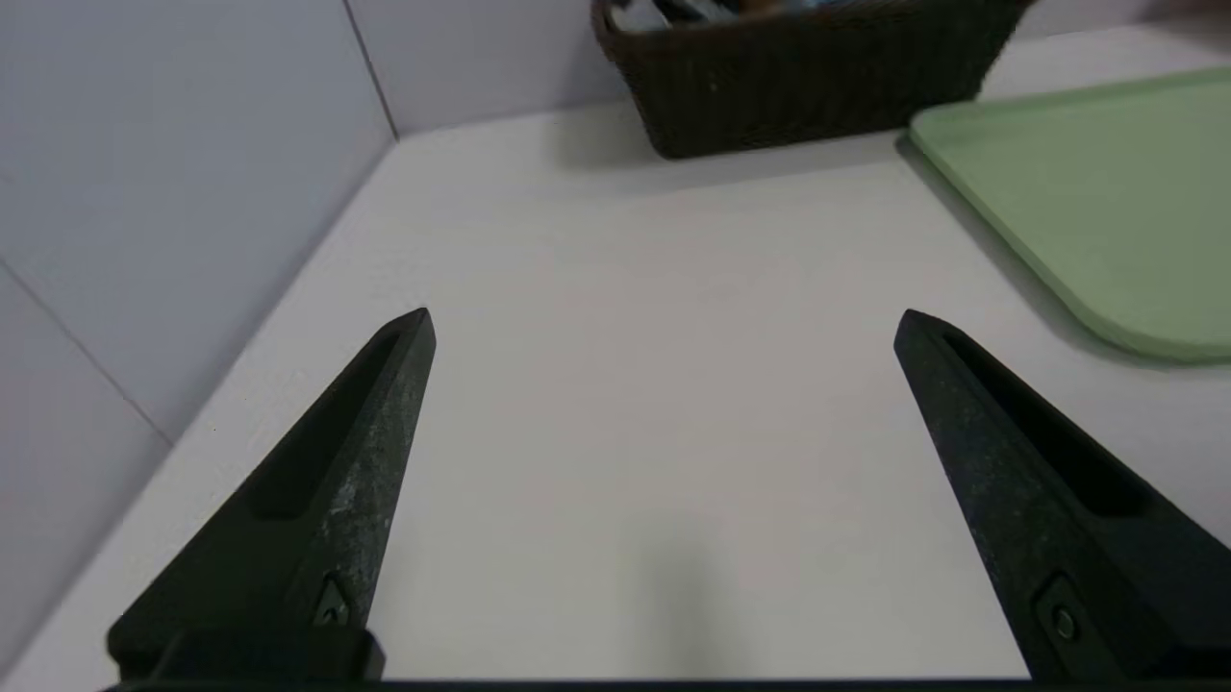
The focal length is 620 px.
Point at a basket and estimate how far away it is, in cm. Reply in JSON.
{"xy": [754, 83], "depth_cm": 41.3}
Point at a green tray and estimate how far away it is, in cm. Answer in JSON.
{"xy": [1092, 166], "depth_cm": 36.6}
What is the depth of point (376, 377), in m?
0.10
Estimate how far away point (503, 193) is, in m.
0.49
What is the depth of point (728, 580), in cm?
21.3
